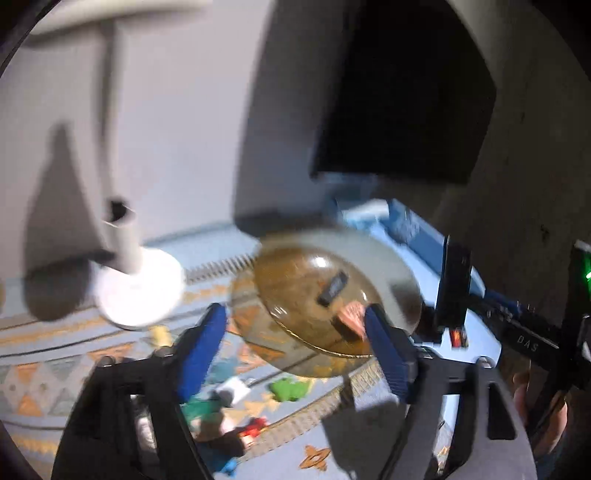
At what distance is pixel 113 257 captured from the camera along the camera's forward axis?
12.64 inches

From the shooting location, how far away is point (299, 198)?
1.676 ft

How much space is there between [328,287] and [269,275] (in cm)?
10.4

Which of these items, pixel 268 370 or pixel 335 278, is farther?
pixel 335 278

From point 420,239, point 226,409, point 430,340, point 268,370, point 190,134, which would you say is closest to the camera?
point 226,409

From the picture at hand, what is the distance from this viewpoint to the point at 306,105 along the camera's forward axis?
0.363 meters

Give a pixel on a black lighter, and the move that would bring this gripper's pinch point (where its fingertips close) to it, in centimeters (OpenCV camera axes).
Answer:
(333, 287), offset (6.8, 3.4, 24.5)

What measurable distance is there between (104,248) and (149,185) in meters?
0.156

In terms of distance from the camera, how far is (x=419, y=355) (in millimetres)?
69

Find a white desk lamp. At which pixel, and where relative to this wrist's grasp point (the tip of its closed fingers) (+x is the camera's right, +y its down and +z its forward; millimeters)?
[138,291], offset (-232, 33, 148)

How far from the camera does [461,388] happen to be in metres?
0.056

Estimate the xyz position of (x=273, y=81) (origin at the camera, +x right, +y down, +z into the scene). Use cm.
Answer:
(-3.3, -27.2, 30.2)

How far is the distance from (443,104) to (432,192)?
62.5cm

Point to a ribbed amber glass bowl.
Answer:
[402,280]

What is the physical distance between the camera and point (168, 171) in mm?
312

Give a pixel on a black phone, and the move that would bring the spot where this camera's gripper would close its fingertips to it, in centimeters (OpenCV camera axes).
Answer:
[452, 284], offset (27.8, 3.1, 19.0)

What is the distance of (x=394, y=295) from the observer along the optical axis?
1.235 ft

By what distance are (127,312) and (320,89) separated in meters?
0.493

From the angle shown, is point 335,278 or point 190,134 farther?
point 335,278

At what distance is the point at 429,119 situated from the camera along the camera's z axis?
1.291ft

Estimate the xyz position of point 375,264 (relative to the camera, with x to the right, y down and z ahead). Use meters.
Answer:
(0.162, 0.035, 0.424)
